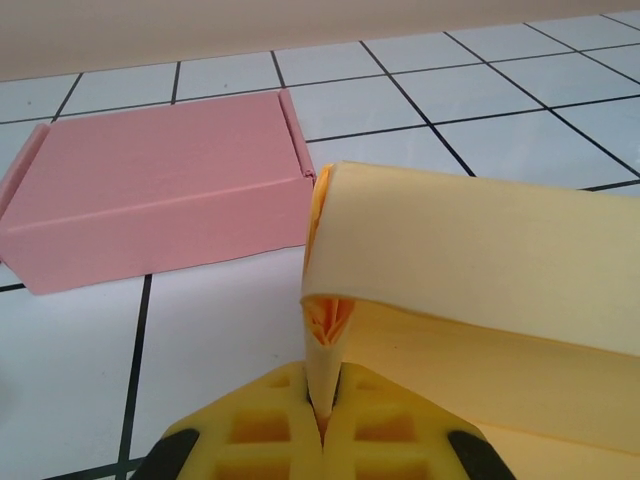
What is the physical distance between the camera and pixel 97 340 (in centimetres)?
17.8

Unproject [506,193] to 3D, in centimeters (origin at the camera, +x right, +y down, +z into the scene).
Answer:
(3.5, -0.9, 7.3)

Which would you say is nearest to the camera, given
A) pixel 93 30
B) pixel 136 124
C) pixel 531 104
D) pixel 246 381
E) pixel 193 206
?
pixel 246 381

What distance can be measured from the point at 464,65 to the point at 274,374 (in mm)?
388

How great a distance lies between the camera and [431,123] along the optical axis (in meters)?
0.304

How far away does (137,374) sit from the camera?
0.165 m

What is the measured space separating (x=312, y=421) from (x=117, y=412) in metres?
0.123

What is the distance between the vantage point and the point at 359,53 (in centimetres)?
41.4

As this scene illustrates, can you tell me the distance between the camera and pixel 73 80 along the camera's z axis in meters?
0.395

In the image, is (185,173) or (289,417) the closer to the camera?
(289,417)

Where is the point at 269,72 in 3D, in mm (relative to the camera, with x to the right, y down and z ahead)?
(-48, -167, 387)

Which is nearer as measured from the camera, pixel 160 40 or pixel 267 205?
pixel 267 205

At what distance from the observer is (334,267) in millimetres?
62

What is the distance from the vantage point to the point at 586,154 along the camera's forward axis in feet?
0.872

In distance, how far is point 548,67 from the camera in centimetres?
37.0

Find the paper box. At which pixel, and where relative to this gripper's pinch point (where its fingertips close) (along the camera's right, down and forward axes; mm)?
(481, 270), offset (24, -30, -33)

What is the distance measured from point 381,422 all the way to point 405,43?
0.446 m

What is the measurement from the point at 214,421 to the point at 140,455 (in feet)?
0.335
